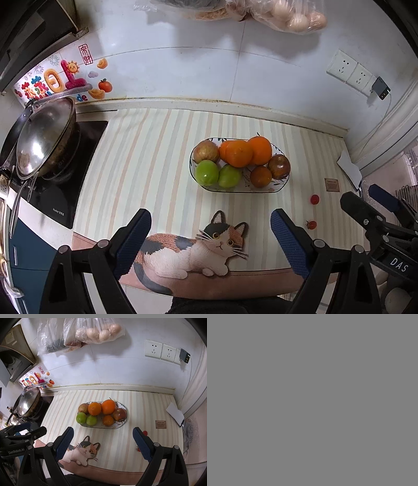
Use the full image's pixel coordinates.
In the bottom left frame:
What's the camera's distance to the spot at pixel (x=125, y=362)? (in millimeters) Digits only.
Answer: 368
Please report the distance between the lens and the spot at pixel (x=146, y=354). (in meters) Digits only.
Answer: 0.29
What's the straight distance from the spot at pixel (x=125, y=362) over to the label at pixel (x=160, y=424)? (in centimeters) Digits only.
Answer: 39
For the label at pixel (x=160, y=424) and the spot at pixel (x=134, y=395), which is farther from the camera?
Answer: spot at pixel (x=134, y=395)
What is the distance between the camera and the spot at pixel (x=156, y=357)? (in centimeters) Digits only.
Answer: 28
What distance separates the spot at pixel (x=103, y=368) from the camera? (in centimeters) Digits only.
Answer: 44
